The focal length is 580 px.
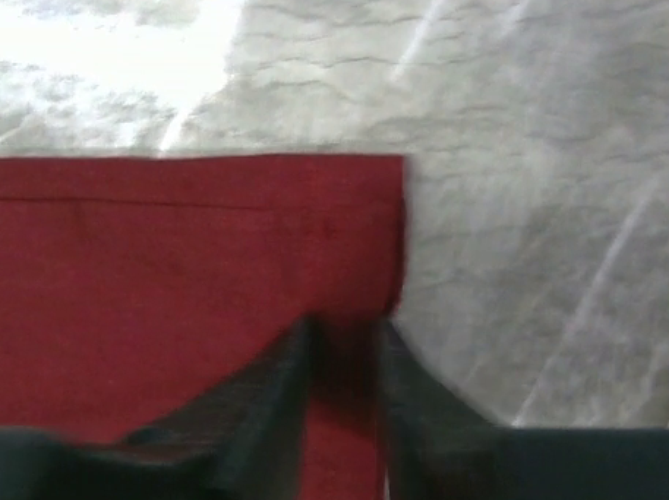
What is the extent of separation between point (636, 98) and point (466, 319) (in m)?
0.068

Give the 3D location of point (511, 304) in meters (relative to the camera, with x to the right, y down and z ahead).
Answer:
(0.046, 0.014, 0.148)

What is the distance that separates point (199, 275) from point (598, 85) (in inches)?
4.17

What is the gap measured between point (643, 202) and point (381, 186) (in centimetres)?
6.6

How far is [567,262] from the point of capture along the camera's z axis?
0.475 ft

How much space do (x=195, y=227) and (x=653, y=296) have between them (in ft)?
0.391

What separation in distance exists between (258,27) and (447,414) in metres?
0.094

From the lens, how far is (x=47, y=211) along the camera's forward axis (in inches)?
5.62

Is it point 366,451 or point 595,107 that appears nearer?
point 595,107

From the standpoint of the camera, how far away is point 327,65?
0.435 feet

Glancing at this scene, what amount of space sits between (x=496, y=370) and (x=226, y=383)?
8.4cm

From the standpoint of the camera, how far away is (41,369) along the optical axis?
0.155 m

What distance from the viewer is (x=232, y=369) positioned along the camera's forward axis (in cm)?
15.2

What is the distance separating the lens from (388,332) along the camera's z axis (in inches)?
5.14

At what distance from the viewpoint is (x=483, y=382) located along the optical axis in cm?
15.5

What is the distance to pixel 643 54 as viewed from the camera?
129 millimetres

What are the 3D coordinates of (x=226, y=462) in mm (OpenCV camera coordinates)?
(-12, 23, 63)

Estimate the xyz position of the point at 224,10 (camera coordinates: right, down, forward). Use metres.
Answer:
(-0.024, -0.053, 0.130)

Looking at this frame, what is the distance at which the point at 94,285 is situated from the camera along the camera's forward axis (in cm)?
14.7

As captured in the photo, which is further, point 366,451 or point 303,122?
point 366,451
